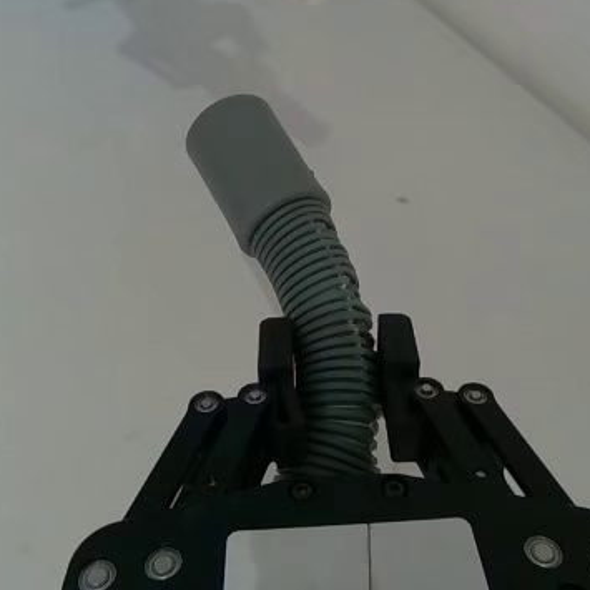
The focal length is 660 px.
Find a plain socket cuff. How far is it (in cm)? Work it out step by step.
Location: (245, 163)
Edge pixels: (213, 193), (292, 141)
Size in the image = √((292 − 213)² + (193 − 141)²) = 95 px
Actual size ≈ 2.6 cm
Depth = focal length × actual size / size in the image = 660 × 2.6 / 95 = 18.1 cm
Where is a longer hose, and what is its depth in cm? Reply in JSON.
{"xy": [316, 296], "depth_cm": 16.4}
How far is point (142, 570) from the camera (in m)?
0.102
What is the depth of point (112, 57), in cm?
38.0
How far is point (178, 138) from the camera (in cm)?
34.8
